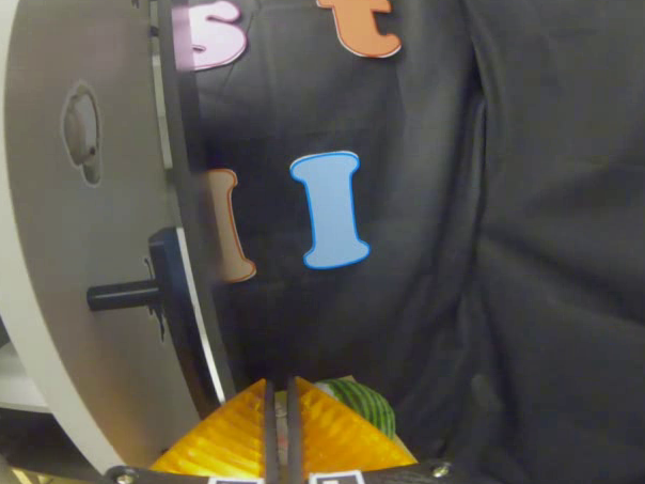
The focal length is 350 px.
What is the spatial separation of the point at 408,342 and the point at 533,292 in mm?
400

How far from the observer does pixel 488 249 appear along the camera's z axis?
0.900 meters

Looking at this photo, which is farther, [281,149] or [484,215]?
[484,215]

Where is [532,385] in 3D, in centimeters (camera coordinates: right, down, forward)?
(60.8, 44.3, 74.9)

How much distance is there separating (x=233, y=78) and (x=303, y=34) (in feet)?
0.744

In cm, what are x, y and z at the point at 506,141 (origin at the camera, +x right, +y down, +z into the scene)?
(50.6, -29.8, 79.1)

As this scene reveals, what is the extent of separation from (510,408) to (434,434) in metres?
0.386

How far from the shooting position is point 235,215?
2.398ft

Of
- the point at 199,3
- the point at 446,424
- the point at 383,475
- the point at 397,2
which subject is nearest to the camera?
the point at 383,475

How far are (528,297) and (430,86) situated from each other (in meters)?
0.672

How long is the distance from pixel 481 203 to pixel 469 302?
0.343m

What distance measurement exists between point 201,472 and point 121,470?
2.2cm

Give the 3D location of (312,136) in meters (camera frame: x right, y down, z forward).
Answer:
(-0.017, -0.274, 0.751)

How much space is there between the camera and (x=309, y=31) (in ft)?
2.309

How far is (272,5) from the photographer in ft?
2.209

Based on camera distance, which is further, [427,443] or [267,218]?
[427,443]

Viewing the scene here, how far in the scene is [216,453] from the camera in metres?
0.079

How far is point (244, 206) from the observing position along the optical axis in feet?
2.419

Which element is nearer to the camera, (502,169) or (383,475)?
(383,475)

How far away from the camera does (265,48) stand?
0.689 m

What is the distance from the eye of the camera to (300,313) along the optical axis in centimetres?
82.8

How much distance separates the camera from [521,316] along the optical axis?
80.1 cm

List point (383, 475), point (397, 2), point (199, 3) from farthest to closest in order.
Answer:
point (397, 2)
point (199, 3)
point (383, 475)
